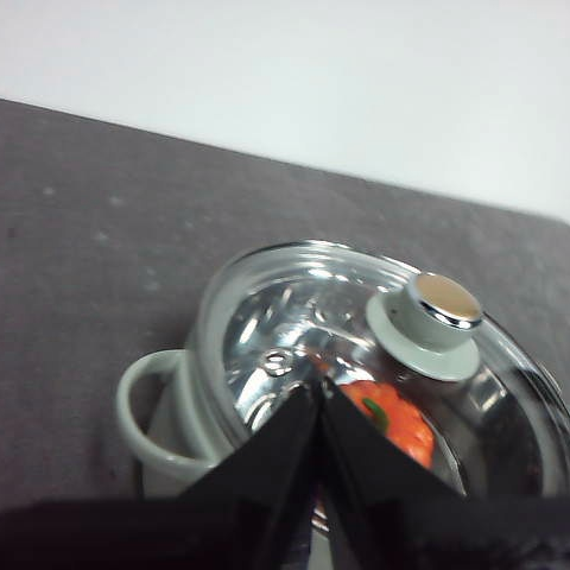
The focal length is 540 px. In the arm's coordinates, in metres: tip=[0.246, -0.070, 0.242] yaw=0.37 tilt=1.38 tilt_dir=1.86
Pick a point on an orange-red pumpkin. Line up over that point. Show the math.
Orange-red pumpkin: pixel (398, 422)
Where the gripper would land: below the picture
Error right in the picture: about 0.103 m
Error up in the picture: about 0.137 m
Picture right, in the arm's axes = (cos(yaw), sin(yaw)) = (cos(0.37), sin(0.37)) = (0.932, 0.362)
Picture up, in the arm's axes = (-sin(yaw), cos(yaw)) = (-0.362, 0.932)
Move = error right * picture right + error up * picture up = 0.103 * (0.932, 0.362) + 0.137 * (-0.362, 0.932) = (0.046, 0.165) m
Target = tip + move = (0.246, -0.070) + (0.046, 0.165) = (0.292, 0.095) m
Distance to move = sqrt(0.046^2 + 0.165^2) = 0.171 m
Already lined up (within 0.02 m)? 0.171 >= 0.02, so no
